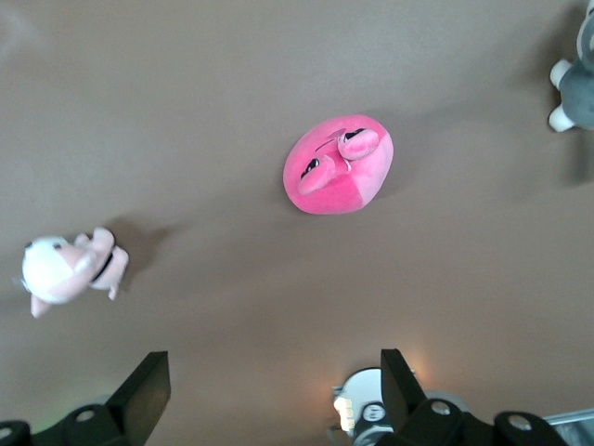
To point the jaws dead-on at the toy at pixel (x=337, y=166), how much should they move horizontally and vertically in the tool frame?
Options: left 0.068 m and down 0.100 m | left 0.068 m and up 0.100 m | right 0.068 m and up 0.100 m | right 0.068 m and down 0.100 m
right 0.068 m and up 0.100 m
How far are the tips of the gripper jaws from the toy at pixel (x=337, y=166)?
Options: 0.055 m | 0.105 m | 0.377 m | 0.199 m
0.377 m
